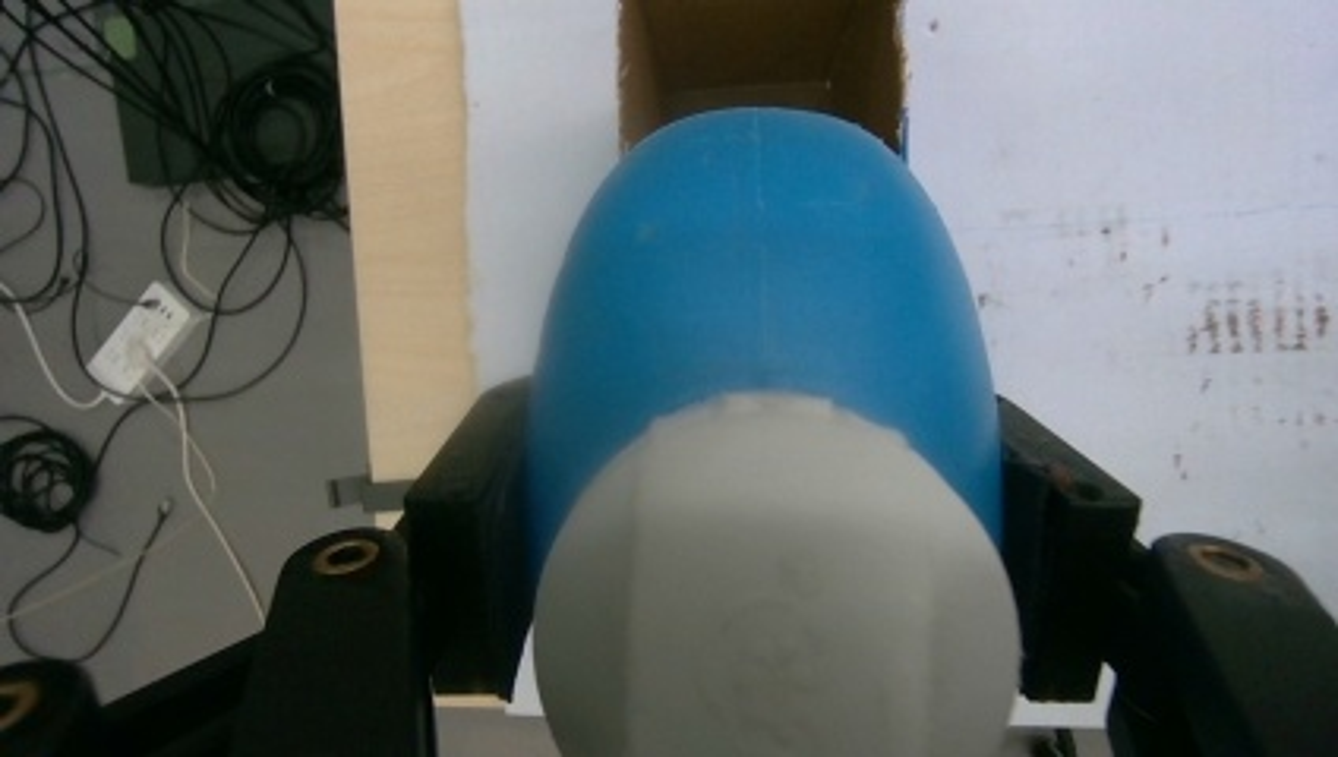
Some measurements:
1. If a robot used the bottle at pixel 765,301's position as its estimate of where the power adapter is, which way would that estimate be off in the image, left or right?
Right.
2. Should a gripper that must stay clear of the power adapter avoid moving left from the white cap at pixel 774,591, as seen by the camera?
Yes.
